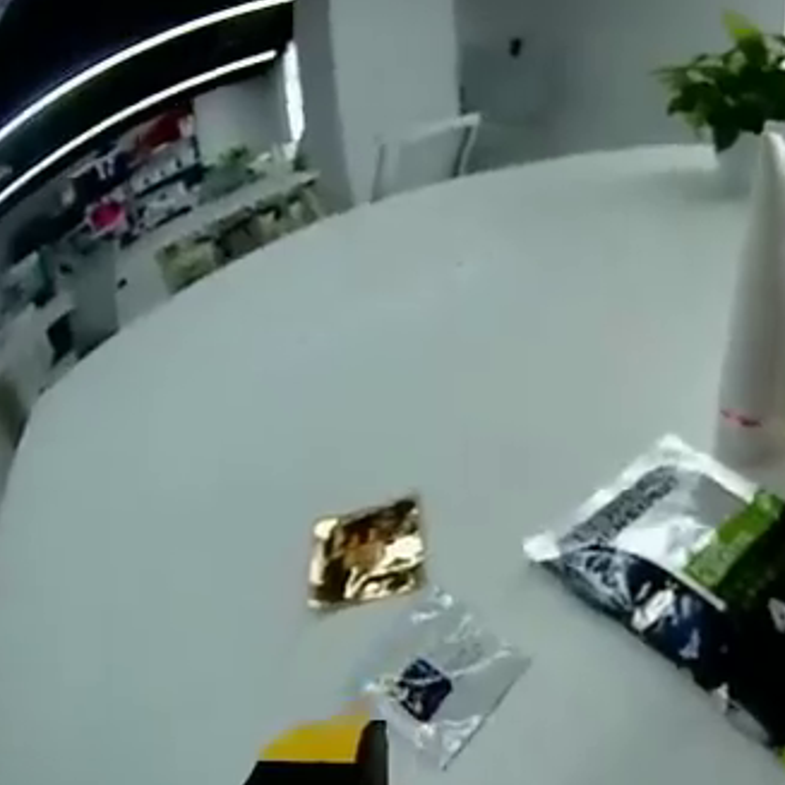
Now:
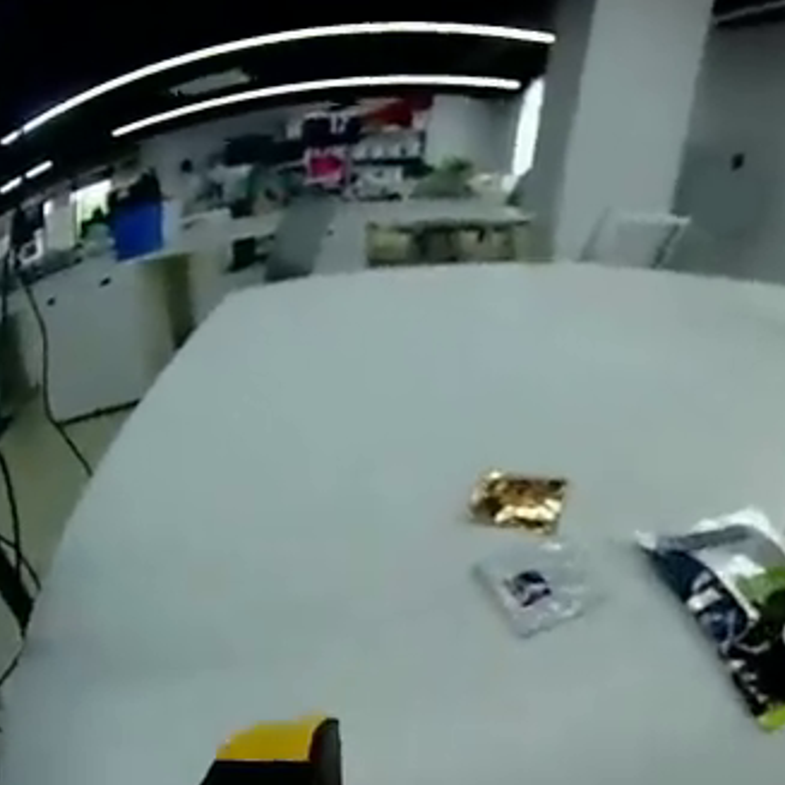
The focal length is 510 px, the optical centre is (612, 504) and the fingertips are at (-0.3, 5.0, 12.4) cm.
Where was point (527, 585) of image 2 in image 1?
[417, 685]
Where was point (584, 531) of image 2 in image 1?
[462, 570]
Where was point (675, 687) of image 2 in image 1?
[654, 756]
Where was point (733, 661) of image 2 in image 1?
[719, 686]
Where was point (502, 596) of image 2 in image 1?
[394, 718]
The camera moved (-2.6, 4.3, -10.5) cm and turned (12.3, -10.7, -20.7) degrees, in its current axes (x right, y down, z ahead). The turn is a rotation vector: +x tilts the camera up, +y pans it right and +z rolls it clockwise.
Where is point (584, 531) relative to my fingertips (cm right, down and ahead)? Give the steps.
In image 1: (462, 570)
Lens distortion: small
Without the rotation = (462, 570) rotated by (-12.3, 10.7, 20.7) degrees = (523, 637)
Shift in y = 637 - 531 = 106 px
Pixels from centre = 637 - 504 = 133 px
Depth = (focal length * move down - pixels from centre * move ahead) / shift = (510 * 4.3 - 133 * (-10.5)) / 106 = (2193 - (-1396.5)) / 106 = 3589.5 / 106 = 33.9 cm
Right of the camera = (x - centre x) * depth / focal length = (584 - 612) * 33.9 / 510 = -1.9 cm
Down from the camera = (y - centre y) * depth / focal length = (531 - 504) * 33.9 / 510 = 1.8 cm
Offset = (right, down, depth) - fingertips = (-1.9, 1.8, 33.9) - (-0.3, 5.0, 12.4) = (-1.6, -3.2, 21.5) cm
Is that point where the fingertips would close? no
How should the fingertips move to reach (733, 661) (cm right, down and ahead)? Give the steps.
In image 1: (719, 686)
Lens distortion: small
Without the rotation = (719, 686) rotated by (-12.3, 10.7, 20.7) degrees = (734, 884)
Shift in y = 884 - 661 = 223 px
Pixels from centre = 884 - 504 = 380 px
Depth = (focal length * move down - pixels from centre * move ahead) / shift = (510 * 4.3 - 380 * (-10.5)) / 223 = (2193 - (-3990)) / 223 = 6183 / 223 = 27.7 cm
Right of the camera: about 6.9 cm
Down from the camera: about 9.0 cm
Offset = (right, down, depth) - fingertips = (6.9, 9.0, 27.7) - (-0.3, 5.0, 12.4) = (7.2, 4.0, 15.3) cm
Is that point where the fingertips would close? no
